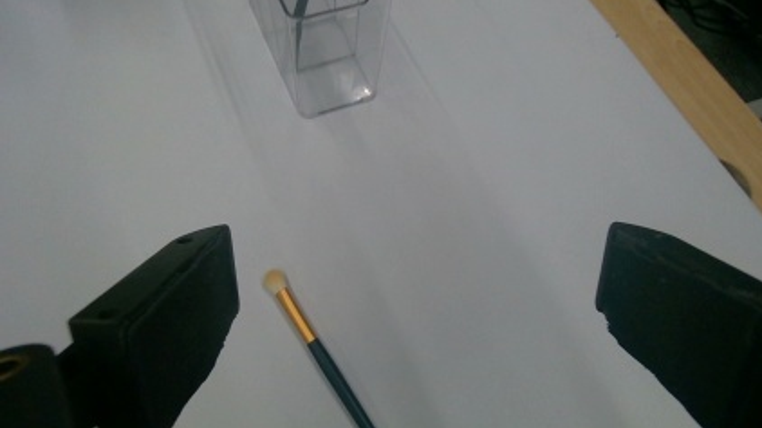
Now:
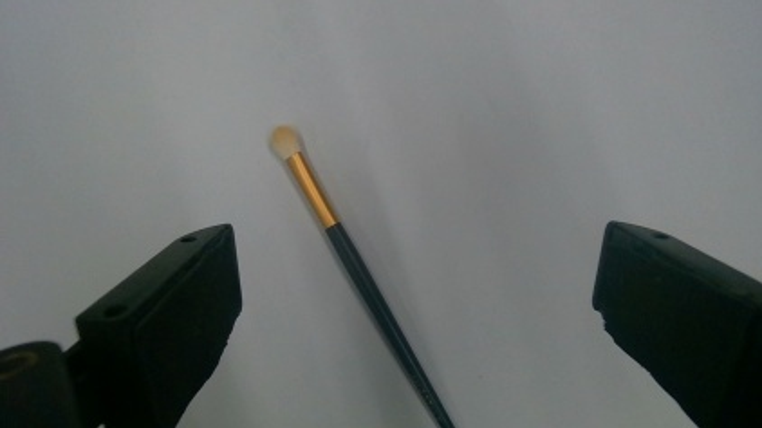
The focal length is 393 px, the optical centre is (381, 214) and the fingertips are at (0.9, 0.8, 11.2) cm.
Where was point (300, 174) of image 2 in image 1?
[287, 304]
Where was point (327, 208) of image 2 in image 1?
[308, 328]
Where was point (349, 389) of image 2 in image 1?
out of view
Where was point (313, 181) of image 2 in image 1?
[296, 309]
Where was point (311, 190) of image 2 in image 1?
[295, 315]
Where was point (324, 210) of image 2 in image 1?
[305, 329]
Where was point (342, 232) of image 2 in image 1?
[320, 346]
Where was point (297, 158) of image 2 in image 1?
[284, 292]
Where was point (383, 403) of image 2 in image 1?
out of view
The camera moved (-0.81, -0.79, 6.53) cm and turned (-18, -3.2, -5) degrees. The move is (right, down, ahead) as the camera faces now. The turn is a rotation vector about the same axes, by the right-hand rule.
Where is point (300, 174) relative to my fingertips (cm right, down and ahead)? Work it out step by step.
In image 1: (287, 304)
Lens distortion: small, but the point shifts too little to triangulate reliably
Estimated depth ≈ 16.5 cm
Right of the camera = (x - centre x) × depth / focal length = (300 - 381) × 16.5 / 393 = -3.4 cm
Down from the camera = (y - centre y) × depth / focal length = (174 - 214) × 16.5 / 393 = -1.7 cm
Offset = (right, down, depth) - fingertips = (-3.4, -1.7, 16.5) - (0.9, 0.8, 11.2) = (-4.3, -2.5, 5.3) cm
Would closing now pinch that exact spot? no
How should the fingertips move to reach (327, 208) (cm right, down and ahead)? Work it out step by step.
In image 1: (308, 328)
Lens distortion: small
Without the rotation = (308, 328) rotated by (18, 3.2, 5) degrees = (329, 196)
Disparity in y = 196 - 208 = -12 px
Pixels from centre = 196 - 214 = -18 px
Depth = (focal length × move down - pixels from centre × move ahead) / disparity = (393 × (-0.79) - (-18) × 6.53) / (-12) = (-310.47 - (-117.54)) / (-12) = -192.93 / (-12) = 16.1 cm
Right of the camera = (x - centre x) × depth / focal length = (327 - 381) × 16.1 / 393 = -2.2 cm
Down from the camera = (y - centre y) × depth / focal length = (208 - 214) × 16.1 / 393 = -0.2 cm
Offset = (right, down, depth) - fingertips = (-2.2, -0.2, 16.1) - (0.9, 0.8, 11.2) = (-3.1, -1.0, 4.9) cm
Would closing now pinch that exact spot? no
